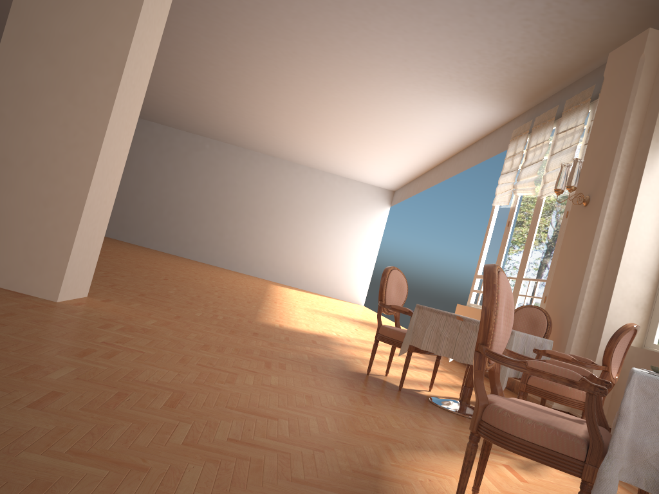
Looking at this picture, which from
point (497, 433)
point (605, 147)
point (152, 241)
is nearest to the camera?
point (497, 433)

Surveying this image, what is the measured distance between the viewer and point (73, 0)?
13.8ft

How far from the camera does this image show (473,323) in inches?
155

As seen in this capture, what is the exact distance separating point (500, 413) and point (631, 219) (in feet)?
11.0

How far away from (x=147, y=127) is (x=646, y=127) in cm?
1655

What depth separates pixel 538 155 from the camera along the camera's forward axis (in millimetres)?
7684

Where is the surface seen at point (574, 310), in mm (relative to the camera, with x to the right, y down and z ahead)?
(2060, 475, 4801)

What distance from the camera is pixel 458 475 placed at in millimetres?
2558

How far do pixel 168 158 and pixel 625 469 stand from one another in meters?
18.5

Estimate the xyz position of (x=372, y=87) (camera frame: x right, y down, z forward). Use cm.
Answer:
(73, -285, 979)

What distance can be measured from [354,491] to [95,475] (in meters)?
0.88

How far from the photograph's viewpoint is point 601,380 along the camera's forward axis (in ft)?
7.28

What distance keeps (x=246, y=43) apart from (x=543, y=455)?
8.75 m

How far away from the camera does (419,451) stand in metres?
2.79

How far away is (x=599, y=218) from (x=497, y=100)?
4554 millimetres

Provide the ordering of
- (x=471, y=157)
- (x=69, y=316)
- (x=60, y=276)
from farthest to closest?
(x=471, y=157)
(x=60, y=276)
(x=69, y=316)

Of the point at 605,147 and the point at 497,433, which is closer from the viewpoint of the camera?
the point at 497,433

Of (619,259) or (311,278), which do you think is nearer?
(619,259)

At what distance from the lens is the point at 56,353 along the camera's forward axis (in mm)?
2773

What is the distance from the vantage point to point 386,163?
15.4 meters

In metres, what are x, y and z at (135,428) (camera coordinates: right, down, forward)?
(-0.70, 0.63, 2.05)

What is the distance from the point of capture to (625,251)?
15.1 feet

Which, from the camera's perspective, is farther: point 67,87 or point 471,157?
point 471,157
